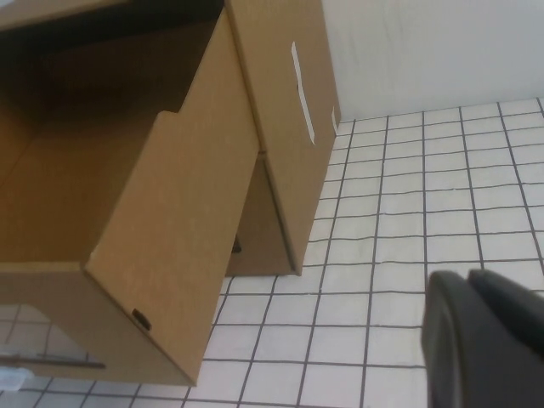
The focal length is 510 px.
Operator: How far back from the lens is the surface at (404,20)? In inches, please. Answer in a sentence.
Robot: The surface at (404,20) has a depth from the camera of 25.6 inches.
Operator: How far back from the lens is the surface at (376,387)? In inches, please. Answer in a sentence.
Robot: The surface at (376,387) has a depth from the camera of 15.2 inches.
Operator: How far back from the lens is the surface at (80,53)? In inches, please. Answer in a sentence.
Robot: The surface at (80,53) has a depth from the camera of 20.0 inches.
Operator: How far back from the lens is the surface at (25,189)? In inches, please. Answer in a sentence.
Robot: The surface at (25,189) has a depth from the camera of 18.3 inches.
